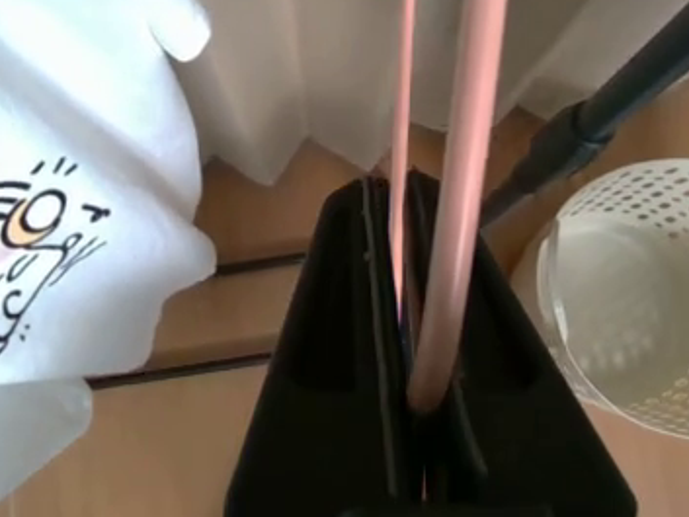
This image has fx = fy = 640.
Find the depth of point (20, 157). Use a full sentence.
Measured from the camera, point (20, 157) is 381 mm away.
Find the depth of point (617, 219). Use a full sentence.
Measured from the camera, point (617, 219) is 1107 mm away.
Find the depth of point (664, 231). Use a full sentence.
Measured from the camera, point (664, 231) is 1085 mm away.
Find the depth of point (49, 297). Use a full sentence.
Measured from the camera, point (49, 297) is 535 mm away.
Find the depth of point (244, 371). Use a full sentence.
Measured from the camera, point (244, 371) is 1113 mm away.
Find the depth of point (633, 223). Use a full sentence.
Measured from the camera, point (633, 223) is 1105 mm away.
